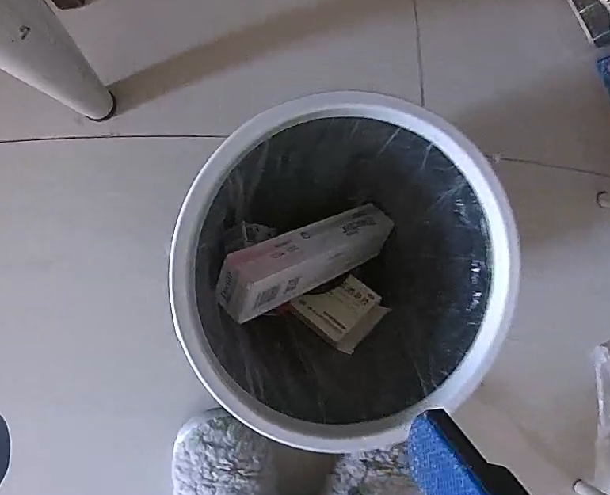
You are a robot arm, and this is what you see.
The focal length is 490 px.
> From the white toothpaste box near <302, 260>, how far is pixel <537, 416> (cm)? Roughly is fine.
52 cm
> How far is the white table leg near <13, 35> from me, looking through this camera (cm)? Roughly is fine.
24 cm
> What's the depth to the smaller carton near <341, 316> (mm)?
474 mm
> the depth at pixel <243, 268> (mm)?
362 mm
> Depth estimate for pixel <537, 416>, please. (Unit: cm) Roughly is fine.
66 cm
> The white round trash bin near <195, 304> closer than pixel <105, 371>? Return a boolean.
true
